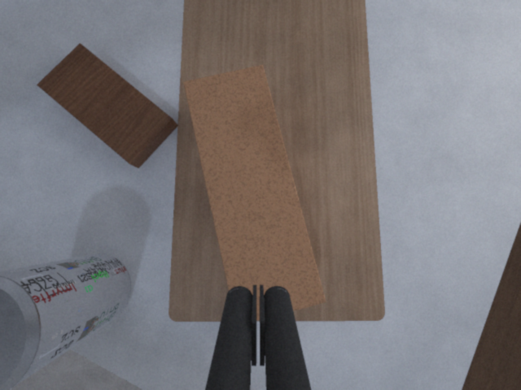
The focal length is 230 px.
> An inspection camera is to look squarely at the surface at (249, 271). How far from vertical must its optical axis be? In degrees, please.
0
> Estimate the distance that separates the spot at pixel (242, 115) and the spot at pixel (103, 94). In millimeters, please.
162
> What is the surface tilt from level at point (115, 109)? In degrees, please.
0
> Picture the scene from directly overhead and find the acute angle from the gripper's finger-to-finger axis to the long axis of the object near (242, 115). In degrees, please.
76
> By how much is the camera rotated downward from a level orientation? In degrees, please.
83
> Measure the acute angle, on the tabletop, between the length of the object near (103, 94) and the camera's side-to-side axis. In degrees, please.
40
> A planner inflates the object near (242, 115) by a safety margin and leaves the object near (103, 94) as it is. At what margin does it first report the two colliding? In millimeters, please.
25
